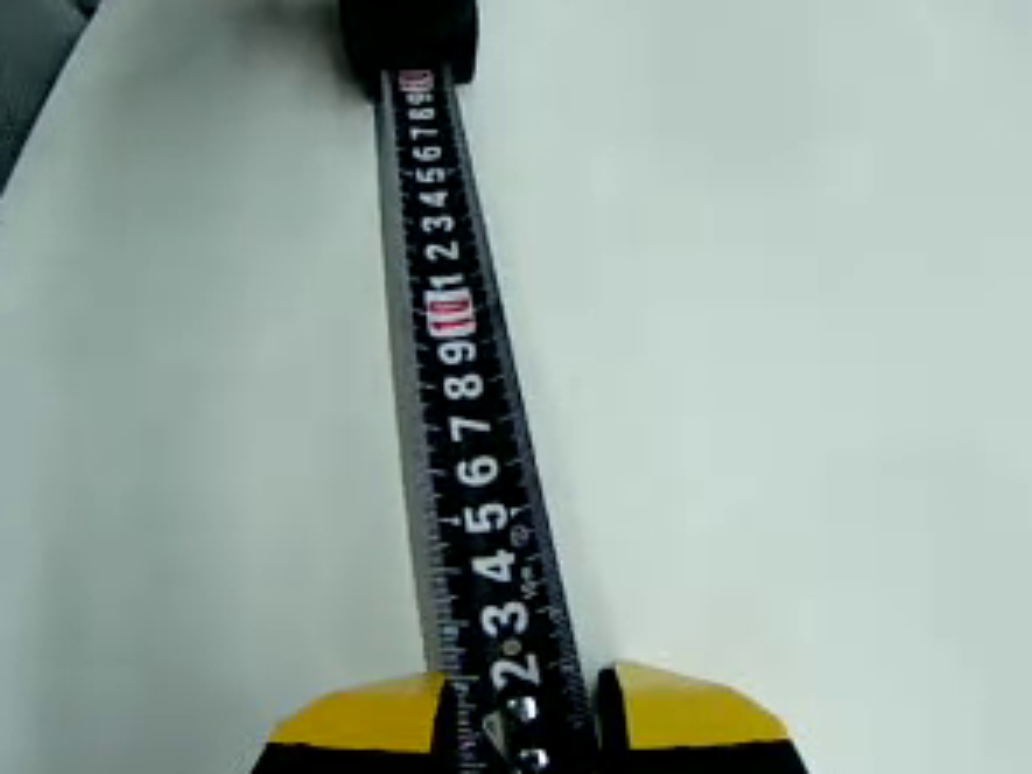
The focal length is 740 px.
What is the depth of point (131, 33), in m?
0.31
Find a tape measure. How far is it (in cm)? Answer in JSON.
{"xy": [498, 632], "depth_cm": 12.5}
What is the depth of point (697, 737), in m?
0.08
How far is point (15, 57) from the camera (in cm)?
28.3
